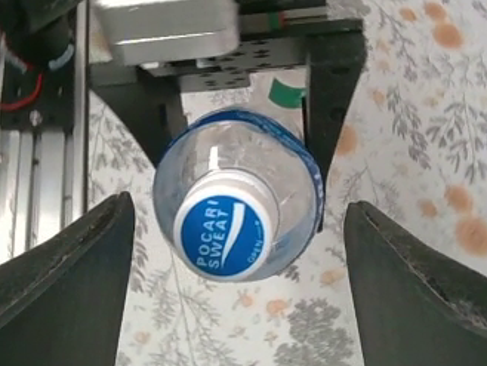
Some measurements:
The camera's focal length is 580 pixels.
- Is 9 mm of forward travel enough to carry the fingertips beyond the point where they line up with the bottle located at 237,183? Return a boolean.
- false
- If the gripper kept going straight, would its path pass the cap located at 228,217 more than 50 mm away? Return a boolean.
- false
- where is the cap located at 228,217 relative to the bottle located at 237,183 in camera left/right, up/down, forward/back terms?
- left: 3 mm, down: 10 mm and back: 5 mm
